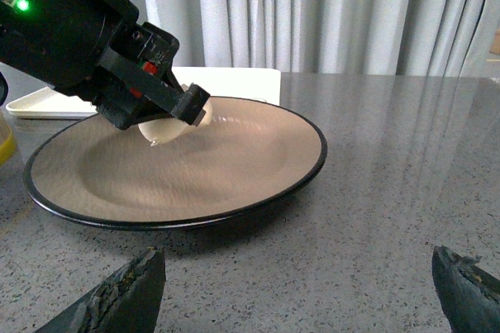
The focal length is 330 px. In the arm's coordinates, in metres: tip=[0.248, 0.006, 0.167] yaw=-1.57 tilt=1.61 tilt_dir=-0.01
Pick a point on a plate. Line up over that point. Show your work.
Plate: pixel (96, 173)
Going straight down, the gripper lands: below the picture
Offset right in the picture ≈ -0.142 m
Offset up in the picture ≈ 0.154 m
Picture right, in the arm's axes = (cos(yaw), sin(yaw)) = (cos(-1.57), sin(-1.57)) = (0.001, -1.000)
Picture up, in the arm's axes = (-sin(yaw), cos(yaw)) = (1.000, 0.001)
Move = offset right × picture right + offset up × picture up = -0.142 × (0.001, -1.000) + 0.154 × (1.000, 0.001) = (0.154, 0.142) m
New position = tip + move = (0.248, 0.006) + (0.154, 0.142) = (0.402, 0.148) m
Distance to move = √(0.154² + 0.142²) = 0.209 m
Already lined up (within 0.02 m)? 0.209 ≥ 0.02, so no
